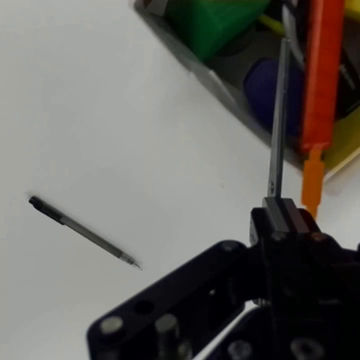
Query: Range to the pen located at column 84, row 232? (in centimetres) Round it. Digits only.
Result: 41
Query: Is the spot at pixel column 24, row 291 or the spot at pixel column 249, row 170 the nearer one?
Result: spot at pixel column 249, row 170
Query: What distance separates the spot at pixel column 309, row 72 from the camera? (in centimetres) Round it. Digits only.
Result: 22
